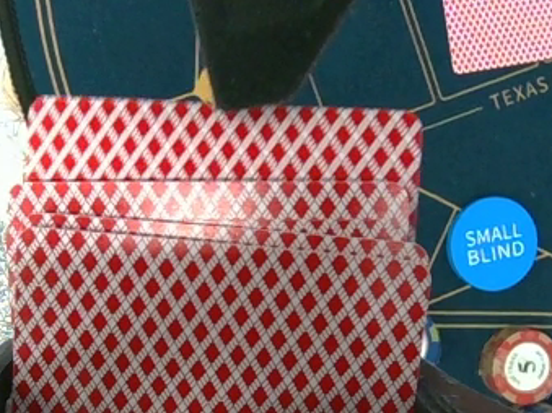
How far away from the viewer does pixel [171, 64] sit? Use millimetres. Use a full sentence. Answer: The estimated depth of pixel [171, 64] from the camera is 347 mm.
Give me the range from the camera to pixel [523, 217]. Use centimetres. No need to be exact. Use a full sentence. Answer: The estimated depth of pixel [523, 217] from the camera is 39 cm.
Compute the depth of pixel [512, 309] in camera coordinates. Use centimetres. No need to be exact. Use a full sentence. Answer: Relative to the camera, pixel [512, 309] sits at a depth of 39 cm.
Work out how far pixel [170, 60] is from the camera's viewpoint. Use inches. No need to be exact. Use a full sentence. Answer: Relative to the camera, pixel [170, 60] sits at a depth of 14 in.
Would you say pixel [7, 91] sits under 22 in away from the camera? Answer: Yes
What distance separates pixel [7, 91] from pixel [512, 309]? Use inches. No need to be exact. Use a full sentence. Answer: The distance from pixel [7, 91] to pixel [512, 309] is 11 in.
